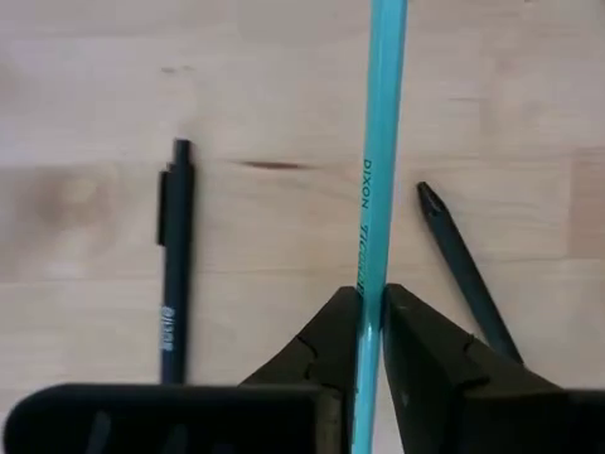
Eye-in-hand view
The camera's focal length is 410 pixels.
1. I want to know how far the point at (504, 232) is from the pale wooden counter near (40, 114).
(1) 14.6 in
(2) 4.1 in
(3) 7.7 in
3
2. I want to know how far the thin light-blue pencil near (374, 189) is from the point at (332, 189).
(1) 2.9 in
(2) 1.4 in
1
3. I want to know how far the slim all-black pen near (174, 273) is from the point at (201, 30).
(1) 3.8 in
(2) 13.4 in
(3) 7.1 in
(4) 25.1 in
1
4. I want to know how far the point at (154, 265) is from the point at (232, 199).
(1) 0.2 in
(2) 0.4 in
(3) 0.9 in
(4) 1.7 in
4
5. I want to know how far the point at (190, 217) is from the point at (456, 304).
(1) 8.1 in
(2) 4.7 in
2
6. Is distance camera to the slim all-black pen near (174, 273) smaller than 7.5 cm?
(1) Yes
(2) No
2
